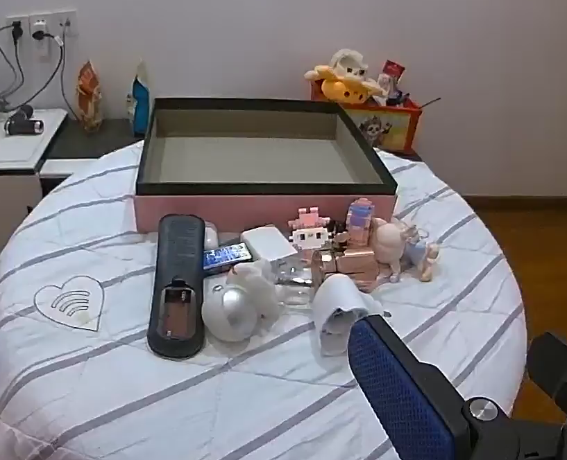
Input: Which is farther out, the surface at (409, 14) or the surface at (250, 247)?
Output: The surface at (409, 14)
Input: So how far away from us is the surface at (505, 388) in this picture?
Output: 0.329 m
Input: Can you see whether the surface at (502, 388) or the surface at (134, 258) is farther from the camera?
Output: The surface at (134, 258)
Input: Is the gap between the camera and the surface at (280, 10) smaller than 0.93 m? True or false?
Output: False
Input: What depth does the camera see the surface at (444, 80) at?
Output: 1.513 m
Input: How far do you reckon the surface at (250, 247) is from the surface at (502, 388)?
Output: 0.280 m
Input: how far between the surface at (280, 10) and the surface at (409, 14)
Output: 0.474 m
